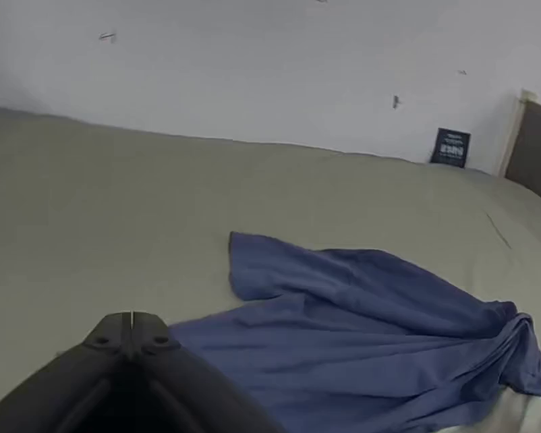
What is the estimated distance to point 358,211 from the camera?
2.876ft

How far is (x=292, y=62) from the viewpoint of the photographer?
3.778 ft

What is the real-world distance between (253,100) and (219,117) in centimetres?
12.3

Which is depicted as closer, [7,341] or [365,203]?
[7,341]

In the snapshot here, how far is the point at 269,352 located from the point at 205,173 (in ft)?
1.705

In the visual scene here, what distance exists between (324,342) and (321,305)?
68 millimetres

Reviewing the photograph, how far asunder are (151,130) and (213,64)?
0.959 ft

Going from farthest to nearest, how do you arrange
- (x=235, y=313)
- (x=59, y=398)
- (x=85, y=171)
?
(x=85, y=171), (x=235, y=313), (x=59, y=398)

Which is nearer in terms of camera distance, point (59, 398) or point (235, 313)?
point (59, 398)

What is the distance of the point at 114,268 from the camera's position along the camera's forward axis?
1.690 ft

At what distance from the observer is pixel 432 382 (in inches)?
18.13

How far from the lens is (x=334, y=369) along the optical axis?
1.476 ft

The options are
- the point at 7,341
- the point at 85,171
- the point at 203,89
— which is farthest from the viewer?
the point at 203,89

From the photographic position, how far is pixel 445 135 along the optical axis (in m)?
1.415

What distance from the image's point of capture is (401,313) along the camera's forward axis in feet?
1.807

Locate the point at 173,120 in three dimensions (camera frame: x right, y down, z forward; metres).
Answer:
(-0.302, -0.305, 1.158)

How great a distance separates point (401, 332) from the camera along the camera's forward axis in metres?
0.538

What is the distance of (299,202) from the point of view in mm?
845

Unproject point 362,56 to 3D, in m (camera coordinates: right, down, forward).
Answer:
(0.330, -0.501, 1.195)

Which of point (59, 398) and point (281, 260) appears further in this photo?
point (281, 260)

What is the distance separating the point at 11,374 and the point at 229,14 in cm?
107.2

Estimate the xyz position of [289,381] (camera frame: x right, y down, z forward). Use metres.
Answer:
(0.031, 0.187, 0.423)

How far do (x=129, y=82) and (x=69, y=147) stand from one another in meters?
0.354
